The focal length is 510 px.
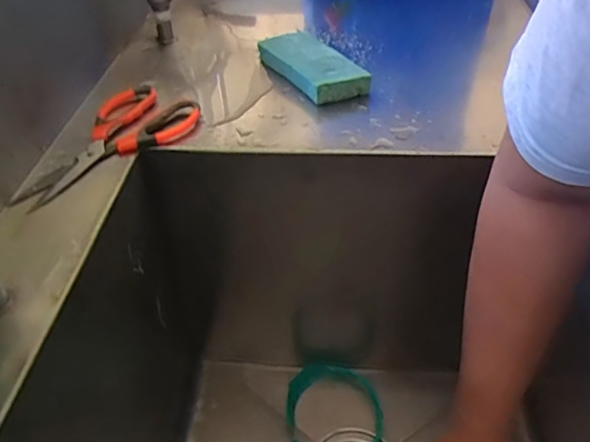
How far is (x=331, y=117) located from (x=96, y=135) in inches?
9.42

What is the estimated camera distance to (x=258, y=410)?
0.696m

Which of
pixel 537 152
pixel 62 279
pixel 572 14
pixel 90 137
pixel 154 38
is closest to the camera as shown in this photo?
pixel 572 14

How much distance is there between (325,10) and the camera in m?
0.817

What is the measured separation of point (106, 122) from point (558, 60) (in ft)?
1.348

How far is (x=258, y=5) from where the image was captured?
100.4cm

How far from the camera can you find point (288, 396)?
0.700 metres

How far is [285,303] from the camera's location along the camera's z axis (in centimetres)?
78.6

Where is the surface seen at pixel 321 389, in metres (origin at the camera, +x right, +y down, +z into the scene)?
(0.037, 0.237, 0.714)

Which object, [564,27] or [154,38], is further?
[154,38]

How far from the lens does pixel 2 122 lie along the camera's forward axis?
1.422ft

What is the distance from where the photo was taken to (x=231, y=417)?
2.260 ft

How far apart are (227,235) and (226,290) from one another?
0.115 m

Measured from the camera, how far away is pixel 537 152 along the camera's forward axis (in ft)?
1.043

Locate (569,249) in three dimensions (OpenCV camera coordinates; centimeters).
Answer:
(19.4, 2.0, 35.7)

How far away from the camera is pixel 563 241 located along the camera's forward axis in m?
0.356

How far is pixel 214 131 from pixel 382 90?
20.3cm

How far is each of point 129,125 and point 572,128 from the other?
40.4cm

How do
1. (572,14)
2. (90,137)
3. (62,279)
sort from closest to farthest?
(572,14) < (62,279) < (90,137)

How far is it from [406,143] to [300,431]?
1.362 feet

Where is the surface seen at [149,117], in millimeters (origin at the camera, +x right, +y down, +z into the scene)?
(-152, -108, 530)

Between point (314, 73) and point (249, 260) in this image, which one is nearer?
point (314, 73)

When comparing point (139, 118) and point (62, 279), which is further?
point (139, 118)
